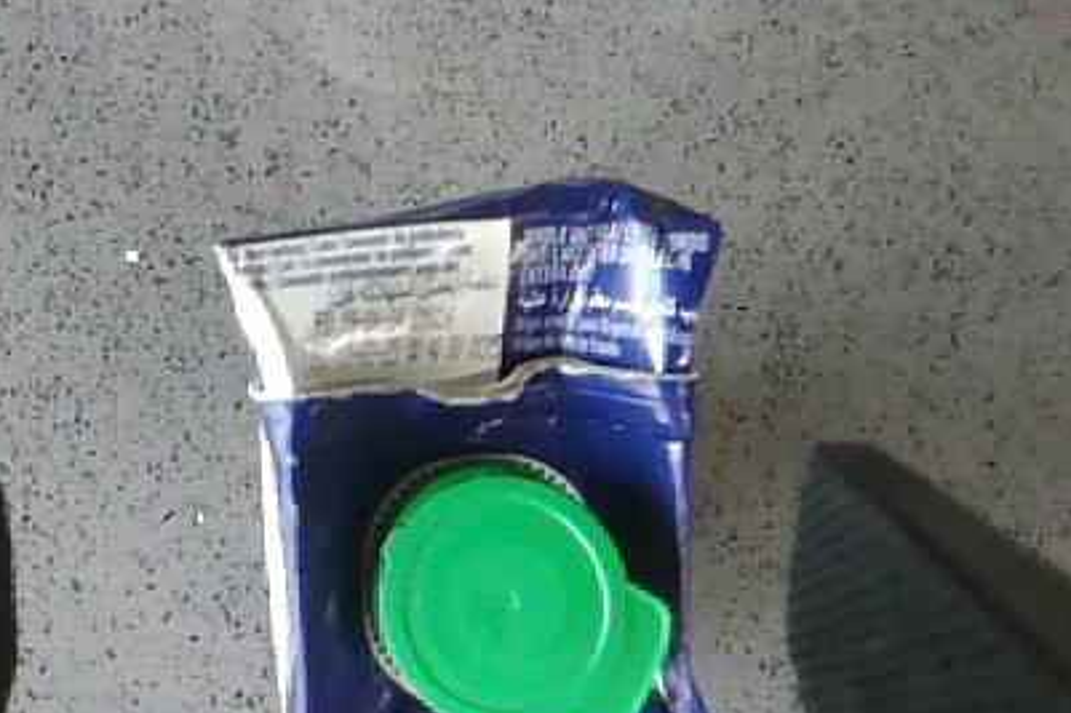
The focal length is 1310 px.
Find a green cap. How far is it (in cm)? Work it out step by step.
Pixel: (503, 604)
Opposite edges: (425, 705), (603, 527)
Size in pixels = √((603 - 425)² + (705 - 527)²) = 252 px
Physical size ≈ 3.1 cm
Distance = focal length × physical size / size in pixels = 1310 × 3.1 / 252 = 16.1 cm
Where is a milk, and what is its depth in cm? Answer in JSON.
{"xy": [476, 538], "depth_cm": 17.1}
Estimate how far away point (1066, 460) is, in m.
0.376
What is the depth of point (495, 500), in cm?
17.2
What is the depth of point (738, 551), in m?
0.368
